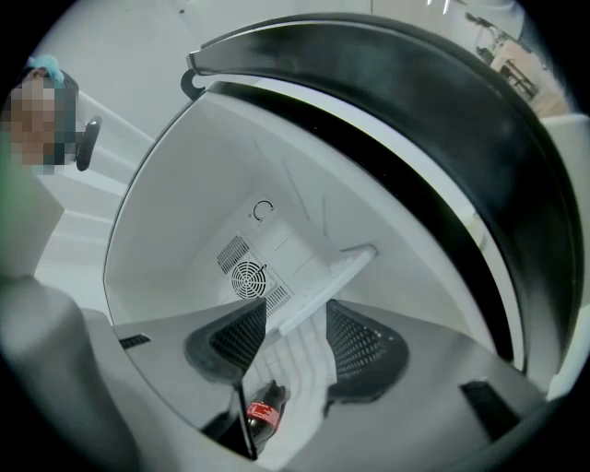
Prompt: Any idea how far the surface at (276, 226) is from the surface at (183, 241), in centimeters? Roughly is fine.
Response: 20 cm

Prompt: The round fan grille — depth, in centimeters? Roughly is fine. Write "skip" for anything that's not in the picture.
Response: 27 cm

